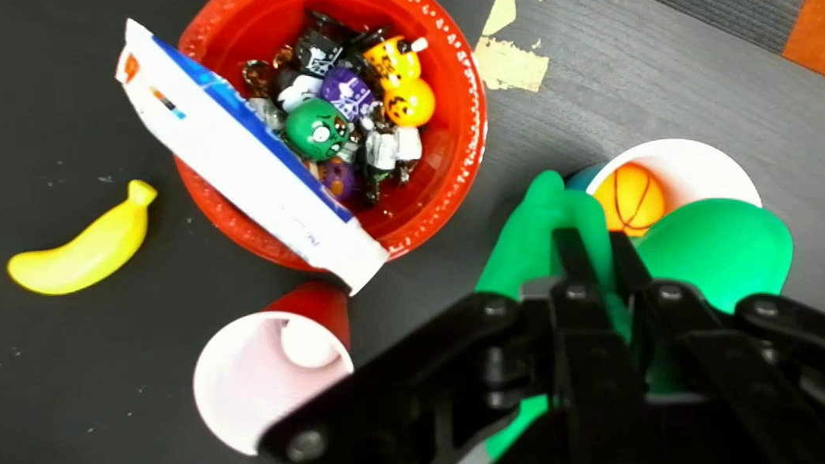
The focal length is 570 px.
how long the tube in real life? 17.6cm.
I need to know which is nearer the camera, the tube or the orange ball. The tube.
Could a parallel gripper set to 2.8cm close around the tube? No.
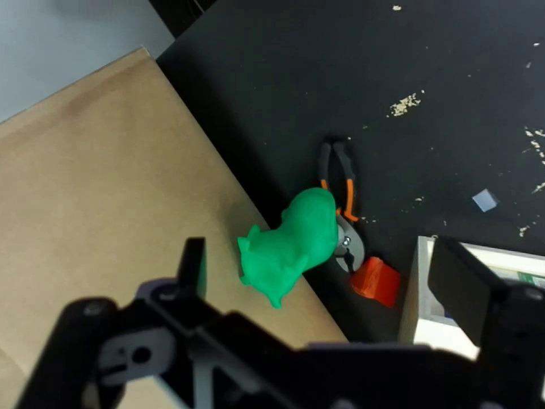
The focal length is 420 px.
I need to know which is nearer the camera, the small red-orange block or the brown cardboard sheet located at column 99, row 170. The brown cardboard sheet.
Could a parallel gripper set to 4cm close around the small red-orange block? No.
